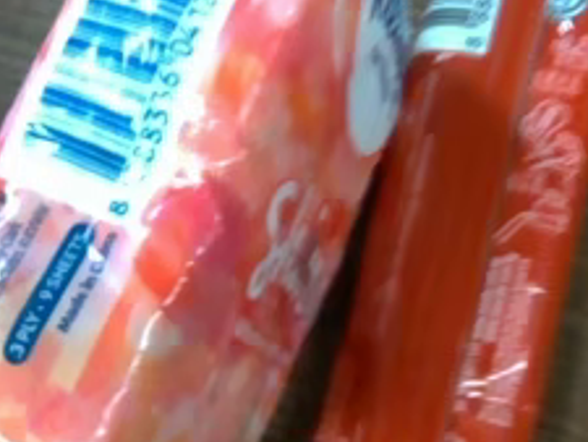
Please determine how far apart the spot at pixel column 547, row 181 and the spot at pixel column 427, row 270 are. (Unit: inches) 0.8
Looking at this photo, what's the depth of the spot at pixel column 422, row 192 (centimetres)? 11.8
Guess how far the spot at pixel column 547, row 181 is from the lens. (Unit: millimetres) 115
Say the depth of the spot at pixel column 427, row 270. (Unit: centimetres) 11.5
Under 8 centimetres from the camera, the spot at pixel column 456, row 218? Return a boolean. False
